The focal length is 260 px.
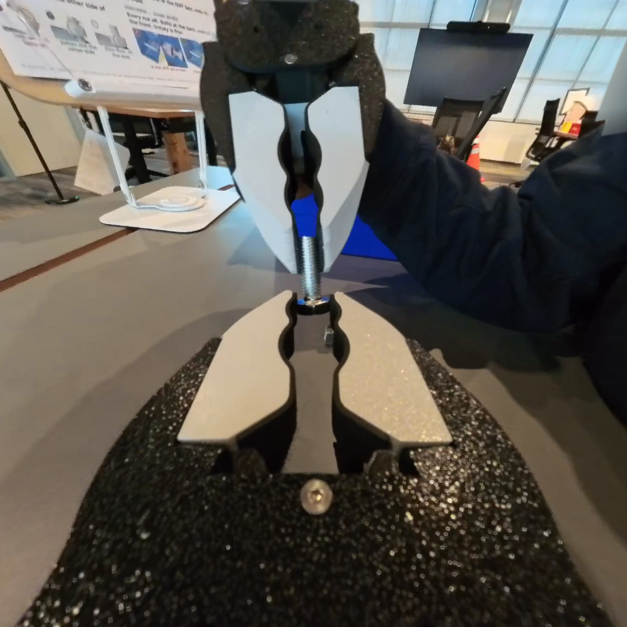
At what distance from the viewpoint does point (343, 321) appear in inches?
4.13

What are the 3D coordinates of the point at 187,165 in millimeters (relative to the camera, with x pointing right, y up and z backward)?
(-1541, 1822, -3229)

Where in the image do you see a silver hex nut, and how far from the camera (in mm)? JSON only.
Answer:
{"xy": [312, 302], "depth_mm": 130}

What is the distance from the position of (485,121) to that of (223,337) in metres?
2.077

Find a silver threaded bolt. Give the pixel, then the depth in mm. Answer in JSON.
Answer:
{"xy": [311, 268], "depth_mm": 128}

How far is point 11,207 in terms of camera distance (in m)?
2.257

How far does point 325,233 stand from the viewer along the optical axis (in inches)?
4.88

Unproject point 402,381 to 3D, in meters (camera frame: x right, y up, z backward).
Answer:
(0.027, -0.020, -0.079)

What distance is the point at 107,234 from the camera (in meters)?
0.382

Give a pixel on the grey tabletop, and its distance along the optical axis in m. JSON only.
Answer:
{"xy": [112, 305], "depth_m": 0.262}

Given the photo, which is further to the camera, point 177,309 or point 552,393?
point 177,309

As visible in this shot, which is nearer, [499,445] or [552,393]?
[499,445]

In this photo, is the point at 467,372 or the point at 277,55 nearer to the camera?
the point at 277,55

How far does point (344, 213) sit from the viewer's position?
0.414 ft

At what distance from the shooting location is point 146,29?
1.155 feet

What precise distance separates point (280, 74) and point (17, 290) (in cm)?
33.2

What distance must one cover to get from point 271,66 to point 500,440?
179mm

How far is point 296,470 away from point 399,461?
114 mm

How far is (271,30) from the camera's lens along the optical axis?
0.132 meters

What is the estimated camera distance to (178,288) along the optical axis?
0.956 ft
